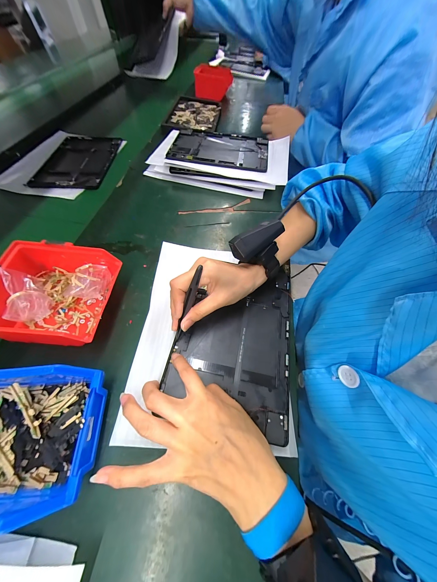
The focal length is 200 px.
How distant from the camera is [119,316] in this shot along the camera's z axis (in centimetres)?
28.3

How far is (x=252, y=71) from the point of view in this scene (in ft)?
3.115

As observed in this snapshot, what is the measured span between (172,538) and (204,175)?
0.558 m

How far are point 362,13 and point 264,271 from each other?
1.755 ft

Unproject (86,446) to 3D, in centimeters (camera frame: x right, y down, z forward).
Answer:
(-12.5, 14.8, 18.6)

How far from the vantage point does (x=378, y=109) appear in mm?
383

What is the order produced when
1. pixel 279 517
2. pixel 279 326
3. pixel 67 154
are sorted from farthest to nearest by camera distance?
1. pixel 67 154
2. pixel 279 326
3. pixel 279 517

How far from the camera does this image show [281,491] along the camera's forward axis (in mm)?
157

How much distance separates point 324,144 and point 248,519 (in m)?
0.678

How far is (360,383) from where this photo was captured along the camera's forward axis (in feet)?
0.584

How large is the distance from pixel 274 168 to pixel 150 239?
32.4 centimetres

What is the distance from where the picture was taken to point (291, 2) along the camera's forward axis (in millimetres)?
587

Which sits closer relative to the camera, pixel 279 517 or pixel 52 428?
pixel 279 517

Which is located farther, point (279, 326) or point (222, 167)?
point (222, 167)

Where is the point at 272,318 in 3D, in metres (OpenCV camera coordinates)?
(0.080, 0.042, 0.294)

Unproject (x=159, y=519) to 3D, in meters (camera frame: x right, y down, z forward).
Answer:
(-0.055, 0.213, 0.183)

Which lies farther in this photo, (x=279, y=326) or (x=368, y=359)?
(x=279, y=326)

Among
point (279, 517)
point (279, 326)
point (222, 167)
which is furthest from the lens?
point (222, 167)

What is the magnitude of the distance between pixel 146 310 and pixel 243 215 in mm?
278

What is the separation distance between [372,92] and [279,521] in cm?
65.2

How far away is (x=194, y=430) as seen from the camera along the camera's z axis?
177 mm

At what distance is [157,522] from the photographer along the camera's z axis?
0.182 meters

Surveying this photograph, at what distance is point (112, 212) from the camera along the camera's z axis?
396mm
